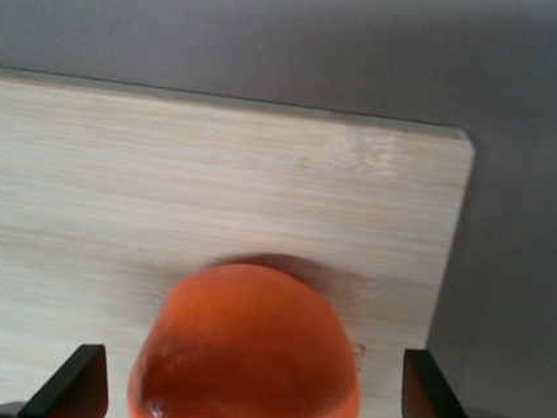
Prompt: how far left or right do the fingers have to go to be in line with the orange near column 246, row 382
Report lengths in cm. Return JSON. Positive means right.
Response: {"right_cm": -0.1}

